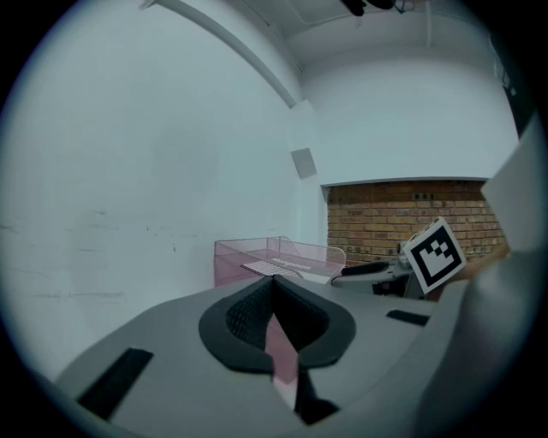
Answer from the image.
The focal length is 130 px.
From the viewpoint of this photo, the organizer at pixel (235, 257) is 28.0 centimetres away.
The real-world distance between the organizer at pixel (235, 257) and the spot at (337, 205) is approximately 94.6 centimetres.
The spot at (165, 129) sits 26.6 centimetres from the camera.
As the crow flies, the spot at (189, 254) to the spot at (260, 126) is 68.2 centimetres.
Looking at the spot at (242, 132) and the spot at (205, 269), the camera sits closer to the spot at (205, 269).
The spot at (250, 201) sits 55.5 centimetres from the camera.
